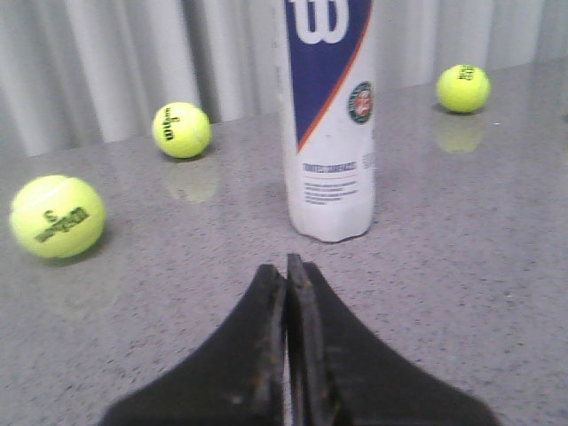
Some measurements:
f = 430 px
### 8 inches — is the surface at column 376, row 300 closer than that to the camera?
no

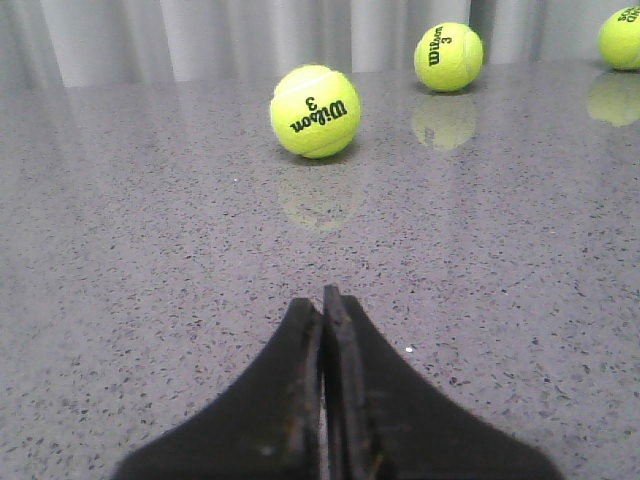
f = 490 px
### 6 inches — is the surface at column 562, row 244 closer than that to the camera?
no

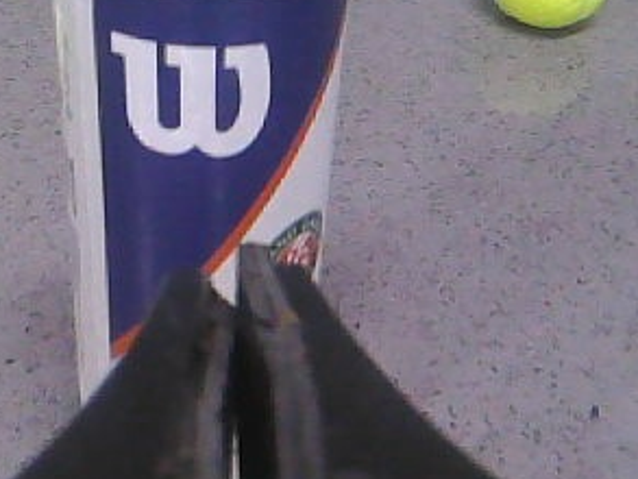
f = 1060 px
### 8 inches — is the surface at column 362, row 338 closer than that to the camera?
no

